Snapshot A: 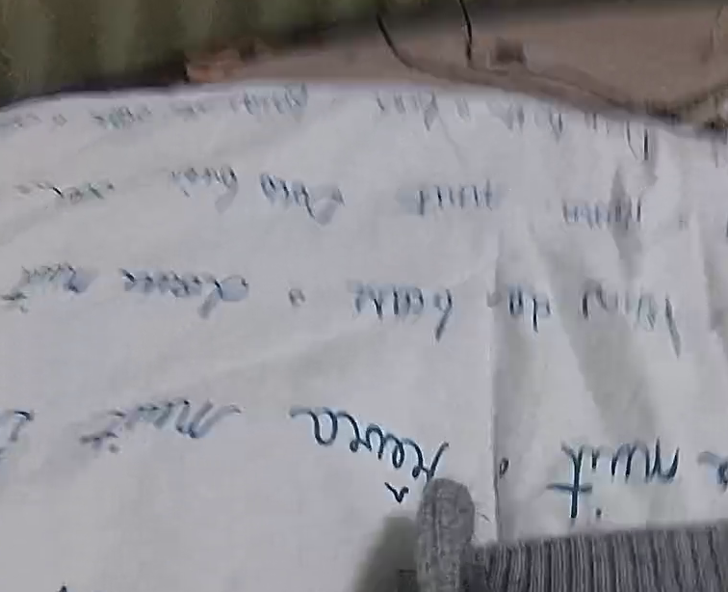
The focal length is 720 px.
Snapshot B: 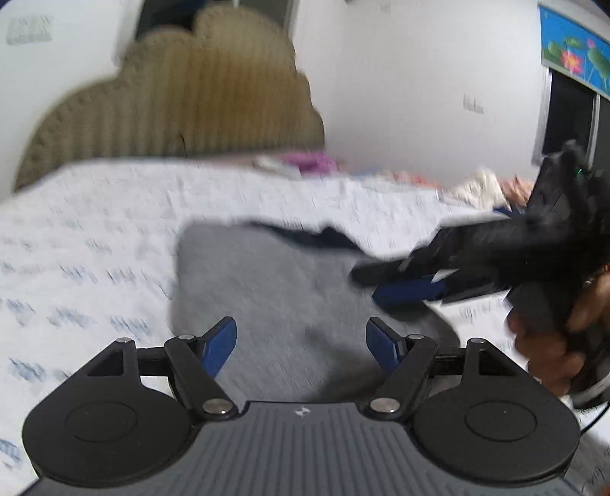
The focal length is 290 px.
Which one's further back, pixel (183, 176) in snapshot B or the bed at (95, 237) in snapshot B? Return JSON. {"estimate": "pixel (183, 176) in snapshot B"}
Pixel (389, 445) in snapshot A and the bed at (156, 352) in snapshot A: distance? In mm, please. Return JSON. {"estimate_mm": 79}
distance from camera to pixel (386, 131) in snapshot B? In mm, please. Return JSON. {"estimate_mm": 1978}
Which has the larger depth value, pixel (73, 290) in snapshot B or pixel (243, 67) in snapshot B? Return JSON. {"estimate": "pixel (243, 67) in snapshot B"}
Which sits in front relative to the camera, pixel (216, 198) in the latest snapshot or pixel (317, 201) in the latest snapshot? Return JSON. {"estimate": "pixel (216, 198) in the latest snapshot"}
